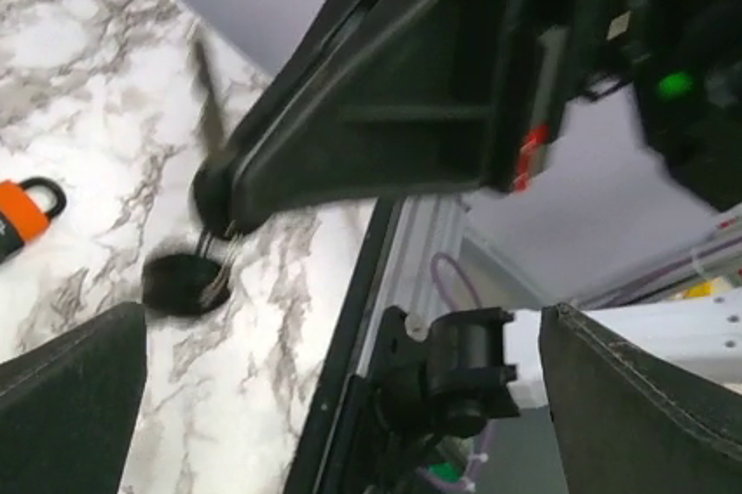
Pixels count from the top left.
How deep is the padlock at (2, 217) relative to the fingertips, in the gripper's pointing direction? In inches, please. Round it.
About 8 in, forward only.
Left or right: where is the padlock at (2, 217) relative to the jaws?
Should be left.
